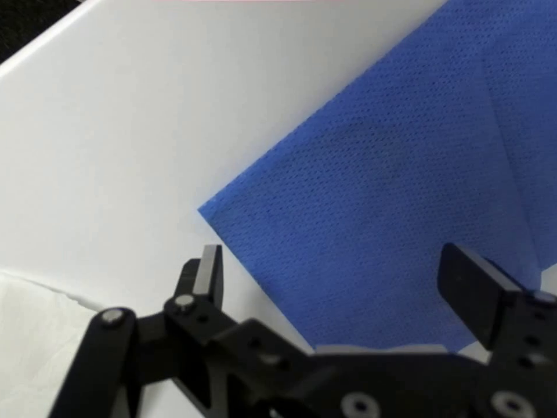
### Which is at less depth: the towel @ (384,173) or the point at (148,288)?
The point at (148,288).

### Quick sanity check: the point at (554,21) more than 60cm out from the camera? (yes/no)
No.

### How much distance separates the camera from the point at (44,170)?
Approximately 17.3cm.

